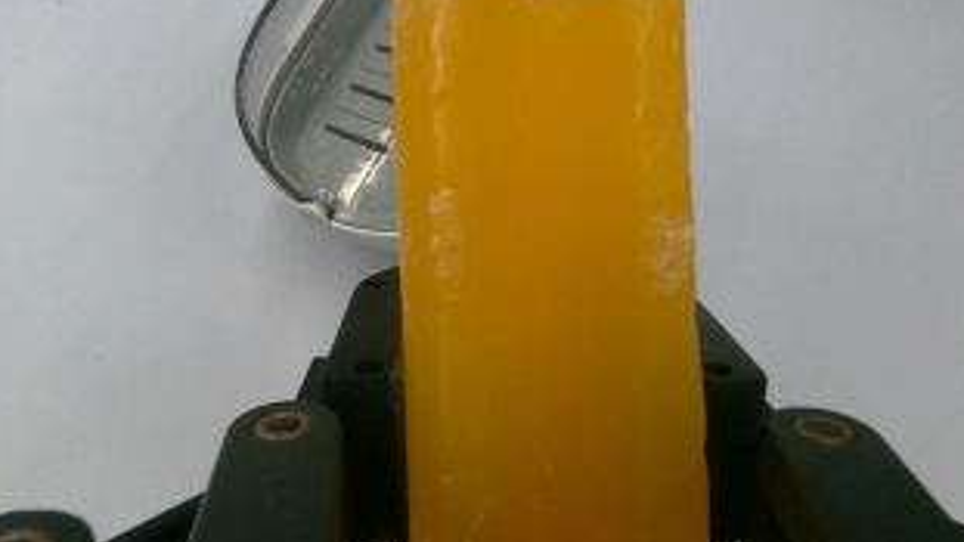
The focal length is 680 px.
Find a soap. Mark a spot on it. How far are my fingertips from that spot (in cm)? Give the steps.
Where the fingertips would meet: pixel (501, 311), depth ≈ 10.8 cm
Soap: pixel (547, 221), depth ≈ 7.6 cm
Ahead = object depth - fingertip depth = 7.6 - 10.8 = -3.2 cm
Right of the fingertips ≈ 0.4 cm
Down from the fingertips ≈ -0.9 cm
Straight-line distance = √(ahead² + right² + down²) = √((-3.2)² + 0.4² + (-0.9)²) = 3.3 cm
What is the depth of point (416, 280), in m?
0.077
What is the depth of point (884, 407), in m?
0.228
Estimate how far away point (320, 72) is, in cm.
22.0
